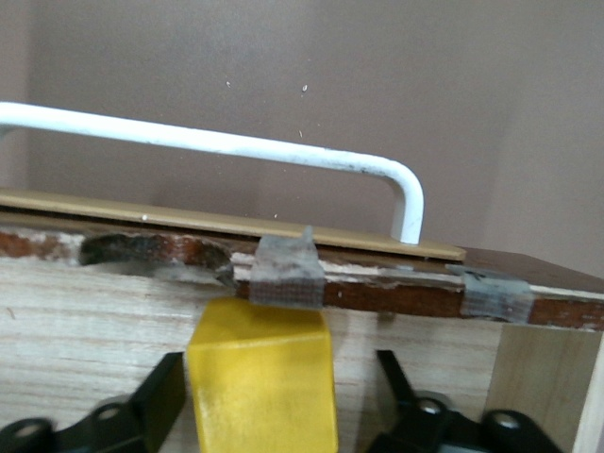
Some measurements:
The white handle at x=227, y=142 is how far from the camera?

Roughly 125 mm.

What's the distance from my viewpoint to the surface at x=377, y=260?

116 mm or so.

camera to the surface at x=557, y=244 distance pls

Close to 307 mm.

Find a yellow block and give the pixel.

x=261, y=381

